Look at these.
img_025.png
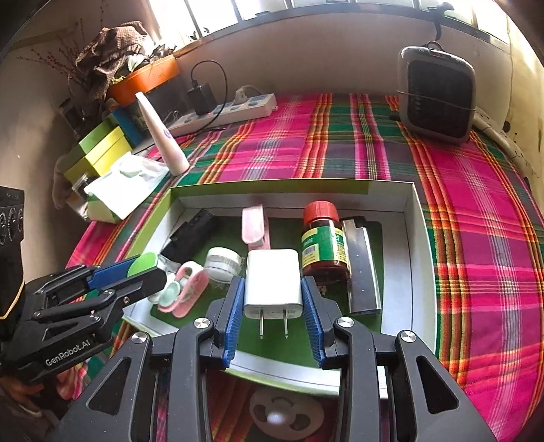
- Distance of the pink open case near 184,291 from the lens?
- I'd say 146 mm.
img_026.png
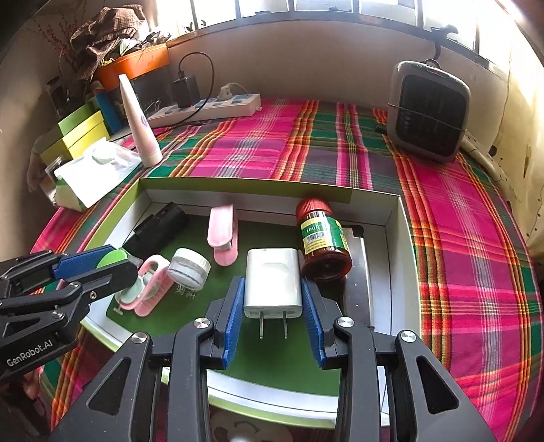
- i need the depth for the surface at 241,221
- The surface at 241,221 sits about 178 mm away.
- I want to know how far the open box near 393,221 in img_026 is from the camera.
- It's about 143 mm away.
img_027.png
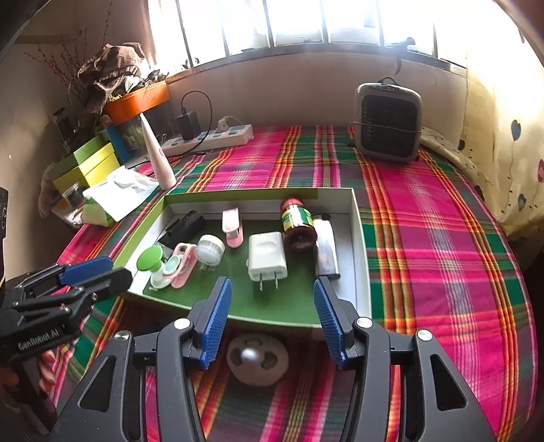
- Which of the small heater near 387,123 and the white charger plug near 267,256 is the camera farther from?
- The small heater is deeper.
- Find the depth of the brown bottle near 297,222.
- Roughly 187 mm.
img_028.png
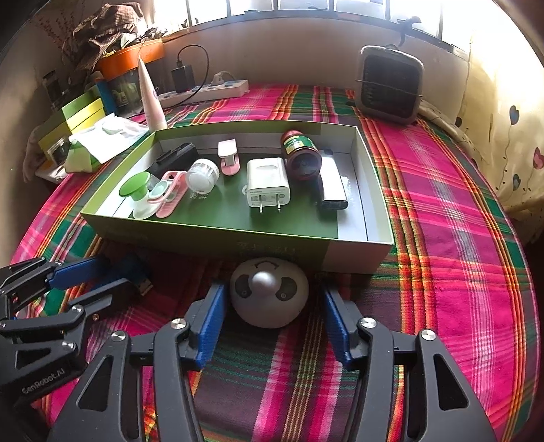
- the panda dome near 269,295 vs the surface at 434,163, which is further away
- The surface at 434,163 sits farther back.
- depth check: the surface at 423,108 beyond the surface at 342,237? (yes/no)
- Yes.
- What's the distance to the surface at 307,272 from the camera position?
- Estimated at 132 mm.
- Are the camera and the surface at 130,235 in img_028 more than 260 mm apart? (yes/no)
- No.
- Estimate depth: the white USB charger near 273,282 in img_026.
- Looks like 115 mm.
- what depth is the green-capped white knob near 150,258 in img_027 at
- Roughly 179 mm from the viewpoint.
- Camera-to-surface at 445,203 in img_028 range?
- Looks like 169 mm.
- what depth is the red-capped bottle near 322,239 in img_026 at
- 120 mm.
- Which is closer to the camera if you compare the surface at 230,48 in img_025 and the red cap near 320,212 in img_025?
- The red cap near 320,212 in img_025 sits closer.
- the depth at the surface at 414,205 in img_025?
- 132 mm, roughly.
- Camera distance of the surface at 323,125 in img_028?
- Roughly 199 mm.
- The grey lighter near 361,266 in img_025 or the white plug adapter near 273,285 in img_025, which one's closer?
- That would be the white plug adapter.
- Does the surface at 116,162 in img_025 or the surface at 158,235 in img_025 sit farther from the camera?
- It would be the surface at 116,162 in img_025.
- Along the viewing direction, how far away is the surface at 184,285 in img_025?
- The camera is 148 mm from the surface at 184,285 in img_025.
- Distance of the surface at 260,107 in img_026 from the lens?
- I'd estimate 377 mm.
